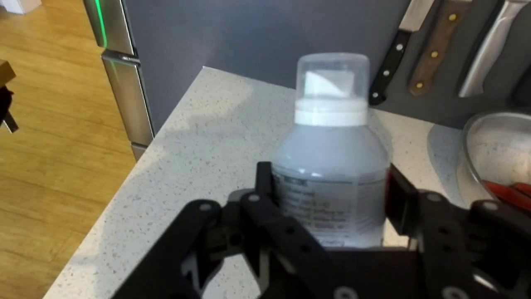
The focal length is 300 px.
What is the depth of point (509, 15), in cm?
31.7
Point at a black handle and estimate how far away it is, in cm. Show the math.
Position in the image: (395, 52)
Edges: (373, 105), (403, 30)
Apparent size = sqrt((403 - 373)^2 + (105 - 30)^2) = 81 px
Physical size ≈ 10.9 cm
Depth = focal length * physical size / apparent size = 300 * 10.9 / 81 = 40.4 cm
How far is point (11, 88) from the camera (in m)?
1.562
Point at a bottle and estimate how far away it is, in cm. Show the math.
Position in the image: (330, 160)
Edges: (277, 149), (385, 150)
Apparent size = sqrt((385 - 277)^2 + (150 - 149)^2) = 108 px
Physical size ≈ 4.9 cm
Depth = focal length * physical size / apparent size = 300 * 4.9 / 108 = 13.6 cm
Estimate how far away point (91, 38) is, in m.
1.924
